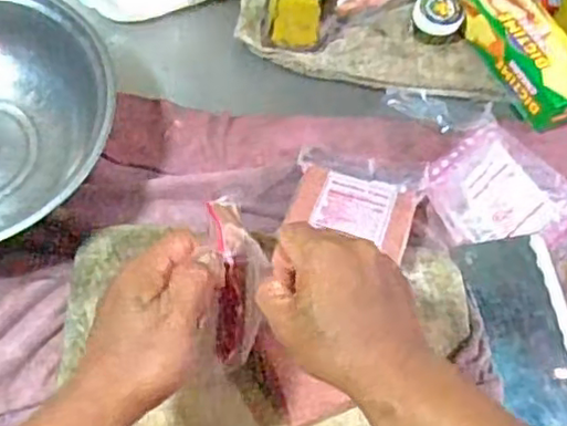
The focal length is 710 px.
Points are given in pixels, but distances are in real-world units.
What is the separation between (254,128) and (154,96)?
10.7 cm

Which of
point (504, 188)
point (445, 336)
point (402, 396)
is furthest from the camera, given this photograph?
point (504, 188)

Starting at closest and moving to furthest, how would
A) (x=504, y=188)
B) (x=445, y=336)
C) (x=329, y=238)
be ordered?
(x=329, y=238) → (x=445, y=336) → (x=504, y=188)

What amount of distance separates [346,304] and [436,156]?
320 mm

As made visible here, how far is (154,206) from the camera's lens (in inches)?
25.91

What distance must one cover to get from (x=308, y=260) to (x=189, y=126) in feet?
0.968

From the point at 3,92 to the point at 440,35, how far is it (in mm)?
445

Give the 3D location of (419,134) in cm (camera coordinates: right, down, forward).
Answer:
(13.2, -7.8, 72.2)

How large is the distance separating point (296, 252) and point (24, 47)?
1.211 ft

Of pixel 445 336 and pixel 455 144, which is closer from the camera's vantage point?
pixel 445 336

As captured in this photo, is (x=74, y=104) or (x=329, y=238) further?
(x=74, y=104)

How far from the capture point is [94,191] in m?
0.641

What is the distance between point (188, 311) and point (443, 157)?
0.367 metres

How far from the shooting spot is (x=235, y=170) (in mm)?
689

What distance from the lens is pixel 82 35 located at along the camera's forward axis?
0.627 meters

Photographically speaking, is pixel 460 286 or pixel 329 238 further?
pixel 460 286

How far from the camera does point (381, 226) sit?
0.631m

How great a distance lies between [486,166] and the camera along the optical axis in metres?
0.690

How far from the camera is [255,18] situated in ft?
2.424

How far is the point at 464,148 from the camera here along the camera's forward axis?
703mm

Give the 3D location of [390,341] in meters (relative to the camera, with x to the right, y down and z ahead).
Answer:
(0.061, 0.074, 0.426)

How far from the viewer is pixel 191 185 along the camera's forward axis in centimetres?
67.5

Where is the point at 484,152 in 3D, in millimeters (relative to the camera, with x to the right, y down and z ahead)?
(186, -57, 691)
